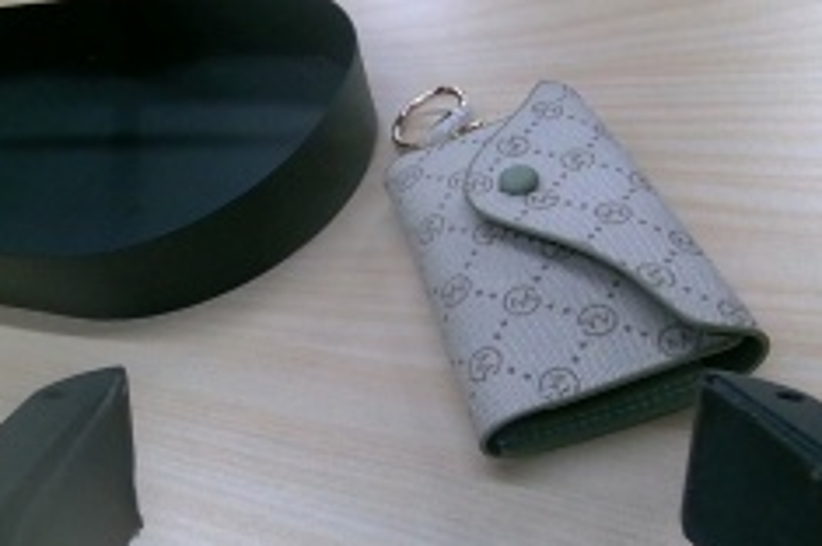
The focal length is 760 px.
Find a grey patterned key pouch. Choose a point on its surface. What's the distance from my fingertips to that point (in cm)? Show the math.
Where the fingertips would meet: pixel (401, 407), depth ≈ 11.2 cm
Grey patterned key pouch: pixel (592, 313), depth ≈ 17.2 cm
Ahead = object depth − fingertip depth = 17.2 − 11.2 = 6.0 cm
Right of the fingertips ≈ 4.8 cm
Down from the fingertips ≈ -1.8 cm
Total distance = √(ahead² + right² + down²) = √(6.0² + 4.8² + (-1.8)²) = 7.9 cm
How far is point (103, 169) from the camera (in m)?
0.305
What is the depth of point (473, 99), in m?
0.271
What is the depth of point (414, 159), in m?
0.227
